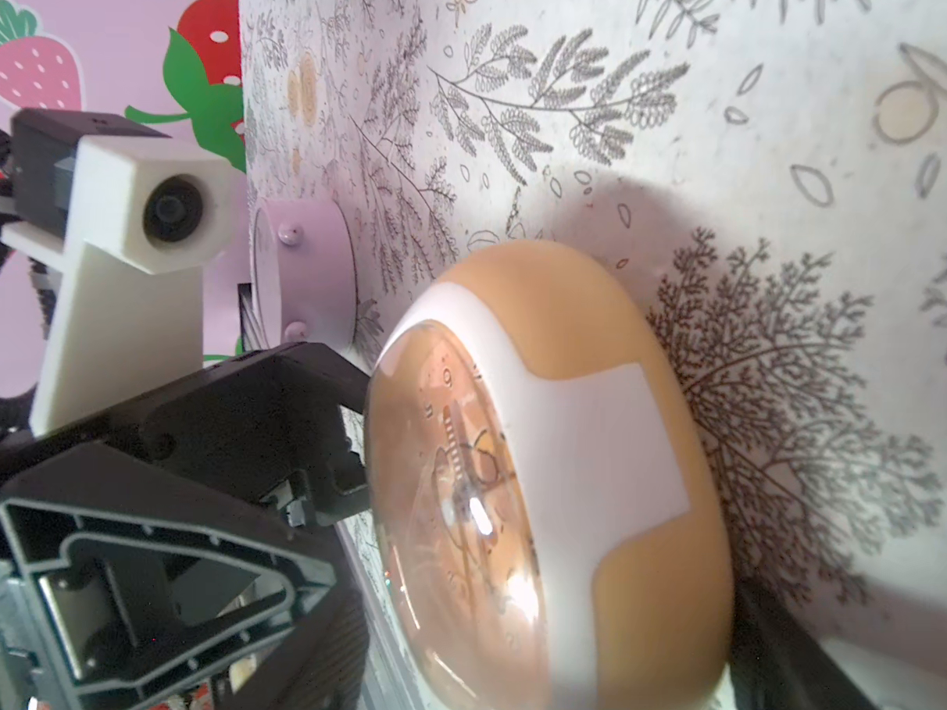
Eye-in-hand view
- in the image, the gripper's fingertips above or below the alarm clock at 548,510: below
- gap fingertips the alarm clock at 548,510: 3 cm
